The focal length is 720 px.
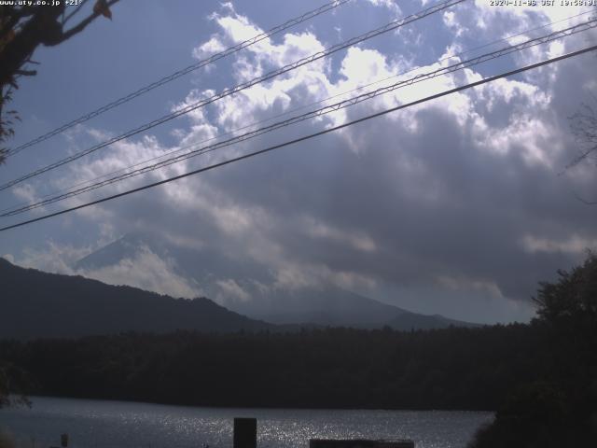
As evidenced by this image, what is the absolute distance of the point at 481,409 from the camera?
72.4 meters

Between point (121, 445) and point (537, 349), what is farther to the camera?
point (537, 349)

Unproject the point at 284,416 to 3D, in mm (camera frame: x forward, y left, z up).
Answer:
(79188, 1487, -21173)

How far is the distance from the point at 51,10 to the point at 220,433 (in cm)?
5633

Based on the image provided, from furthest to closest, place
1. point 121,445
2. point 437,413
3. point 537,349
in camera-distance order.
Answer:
point 437,413 > point 537,349 > point 121,445

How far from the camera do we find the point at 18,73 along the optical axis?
24.9 feet

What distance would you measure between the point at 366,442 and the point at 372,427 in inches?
2095

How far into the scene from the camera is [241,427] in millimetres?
11578

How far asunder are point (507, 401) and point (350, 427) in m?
44.6

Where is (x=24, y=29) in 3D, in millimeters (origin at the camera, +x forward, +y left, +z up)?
(7203, 2737, 1945)

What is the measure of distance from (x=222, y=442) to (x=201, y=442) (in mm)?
1489

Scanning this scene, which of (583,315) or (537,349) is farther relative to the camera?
(537,349)

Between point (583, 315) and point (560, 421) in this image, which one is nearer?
point (560, 421)

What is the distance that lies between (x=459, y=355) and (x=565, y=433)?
59.1 meters

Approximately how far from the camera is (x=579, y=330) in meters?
28.3

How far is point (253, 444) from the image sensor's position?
37.4 ft

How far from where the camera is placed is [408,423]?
68.4m

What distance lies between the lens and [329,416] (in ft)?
258

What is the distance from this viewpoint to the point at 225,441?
52875 millimetres

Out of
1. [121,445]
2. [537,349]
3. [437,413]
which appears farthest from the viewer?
[437,413]

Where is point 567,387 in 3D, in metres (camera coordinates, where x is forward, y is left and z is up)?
(25.62, -9.57, -5.82)

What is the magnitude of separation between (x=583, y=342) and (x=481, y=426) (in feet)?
17.6

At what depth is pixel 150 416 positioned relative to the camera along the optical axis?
7744cm
